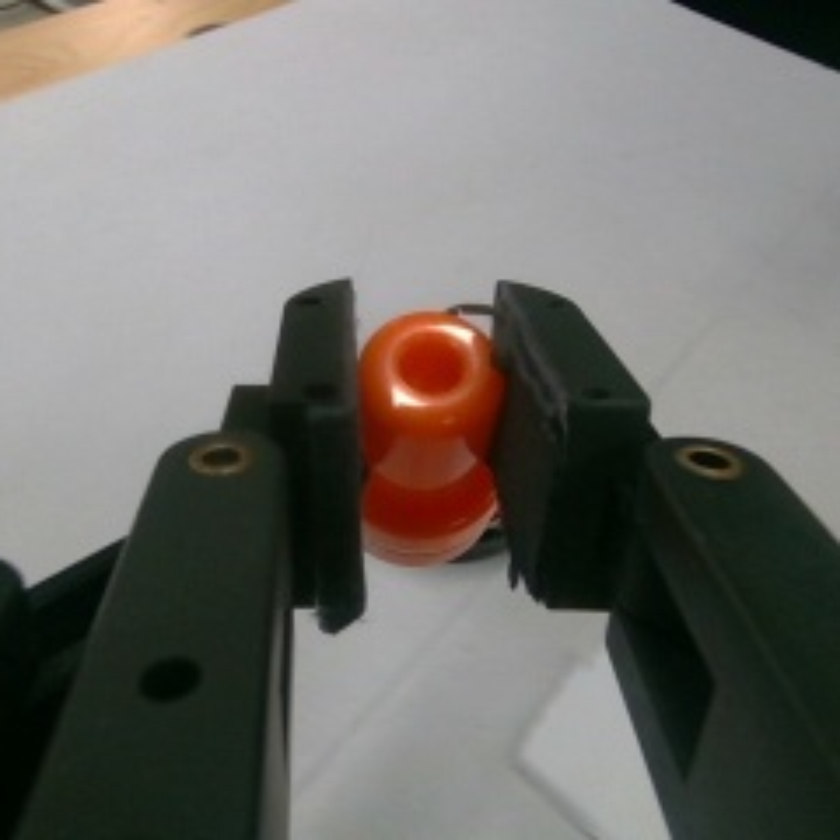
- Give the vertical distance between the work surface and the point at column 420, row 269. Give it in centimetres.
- 0.0cm.
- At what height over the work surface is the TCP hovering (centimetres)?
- 11.2cm.
